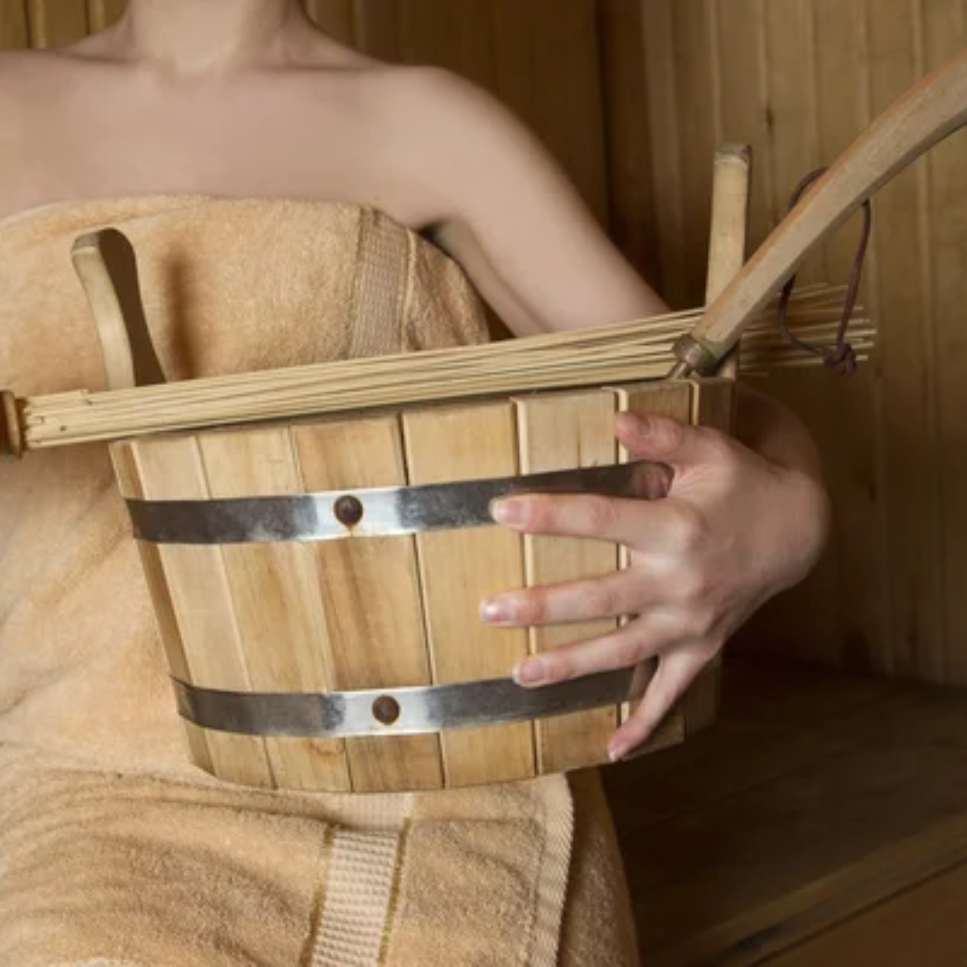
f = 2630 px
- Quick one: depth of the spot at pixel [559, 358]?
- 1.54 meters
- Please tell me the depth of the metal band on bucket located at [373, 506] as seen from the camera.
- 1.43 meters
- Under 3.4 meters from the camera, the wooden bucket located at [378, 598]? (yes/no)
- Yes
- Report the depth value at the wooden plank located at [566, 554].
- 1.45 meters
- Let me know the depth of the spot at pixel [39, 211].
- 1.80 meters
